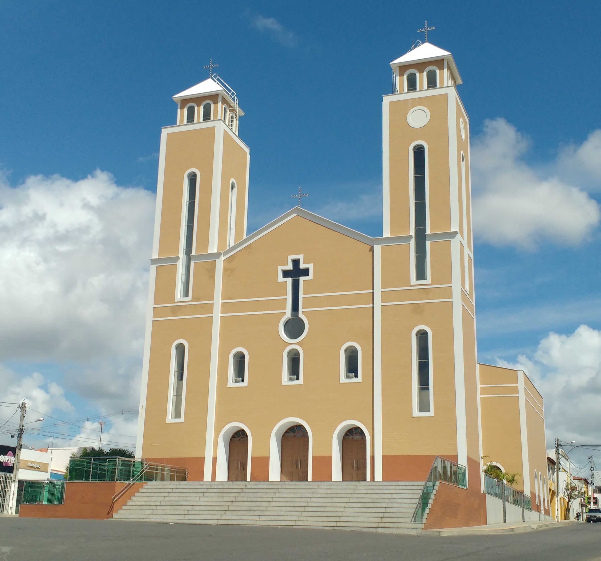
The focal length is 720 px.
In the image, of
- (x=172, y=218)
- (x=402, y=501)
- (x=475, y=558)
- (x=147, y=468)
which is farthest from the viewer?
(x=172, y=218)

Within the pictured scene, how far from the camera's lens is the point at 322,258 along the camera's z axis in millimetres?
29125

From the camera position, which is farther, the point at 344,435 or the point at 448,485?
the point at 344,435

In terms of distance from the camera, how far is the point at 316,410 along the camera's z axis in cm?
2711

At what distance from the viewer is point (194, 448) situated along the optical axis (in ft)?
91.9

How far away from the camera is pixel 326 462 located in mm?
26406

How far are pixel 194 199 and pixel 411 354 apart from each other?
39.2 feet

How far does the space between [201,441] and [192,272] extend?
23.5ft

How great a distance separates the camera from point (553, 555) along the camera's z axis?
42.6ft

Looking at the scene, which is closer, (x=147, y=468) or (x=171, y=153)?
(x=147, y=468)

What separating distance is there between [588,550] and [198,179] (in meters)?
22.3

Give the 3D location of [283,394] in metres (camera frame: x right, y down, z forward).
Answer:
(-0.66, 4.37, 27.72)

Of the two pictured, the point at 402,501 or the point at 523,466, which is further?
the point at 523,466

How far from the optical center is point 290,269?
96.3 ft

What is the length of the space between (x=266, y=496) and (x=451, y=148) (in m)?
15.1

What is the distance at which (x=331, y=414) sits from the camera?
26.9 metres

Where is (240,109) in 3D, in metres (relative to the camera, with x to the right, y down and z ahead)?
(-2.89, -8.16, 34.47)

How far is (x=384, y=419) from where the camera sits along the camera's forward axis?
1024 inches

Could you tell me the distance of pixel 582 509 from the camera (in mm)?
78938

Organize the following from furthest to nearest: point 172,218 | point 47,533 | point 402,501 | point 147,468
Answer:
point 172,218 → point 147,468 → point 402,501 → point 47,533

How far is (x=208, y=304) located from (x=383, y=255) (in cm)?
757

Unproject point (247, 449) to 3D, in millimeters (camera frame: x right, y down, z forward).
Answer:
(-2032, 6522, 27828)

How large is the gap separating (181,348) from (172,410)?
2.56 meters
